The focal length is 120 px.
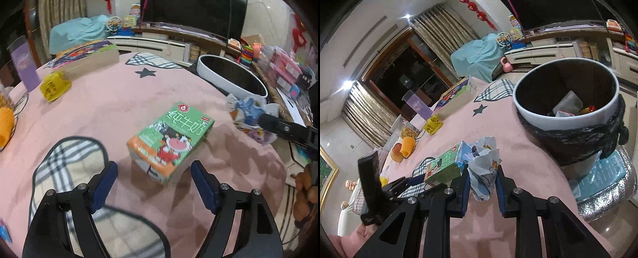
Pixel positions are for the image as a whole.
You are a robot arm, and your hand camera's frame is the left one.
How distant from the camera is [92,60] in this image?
0.752ft

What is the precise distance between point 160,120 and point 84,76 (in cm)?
23.7

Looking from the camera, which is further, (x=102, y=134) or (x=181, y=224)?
(x=102, y=134)

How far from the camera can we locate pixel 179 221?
9.1 centimetres

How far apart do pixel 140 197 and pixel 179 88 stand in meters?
0.182

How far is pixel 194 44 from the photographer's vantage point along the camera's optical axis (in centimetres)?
103.6

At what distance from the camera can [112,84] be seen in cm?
21.1

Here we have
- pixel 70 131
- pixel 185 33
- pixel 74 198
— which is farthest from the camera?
pixel 185 33

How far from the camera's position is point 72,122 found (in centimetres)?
15.5

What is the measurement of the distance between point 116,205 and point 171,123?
0.318 ft

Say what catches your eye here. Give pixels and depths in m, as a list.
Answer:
- milk carton (171, 143): 0.103 m

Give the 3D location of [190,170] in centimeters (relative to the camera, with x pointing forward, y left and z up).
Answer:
(12.2, -4.0, -4.3)

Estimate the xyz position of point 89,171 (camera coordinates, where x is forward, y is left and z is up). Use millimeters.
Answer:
(116, 69, -45)

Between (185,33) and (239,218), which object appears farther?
(185,33)

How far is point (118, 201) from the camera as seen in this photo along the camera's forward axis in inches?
3.99

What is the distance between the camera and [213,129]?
6.09 inches

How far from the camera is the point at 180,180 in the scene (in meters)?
0.116

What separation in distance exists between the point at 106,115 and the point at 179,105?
100mm
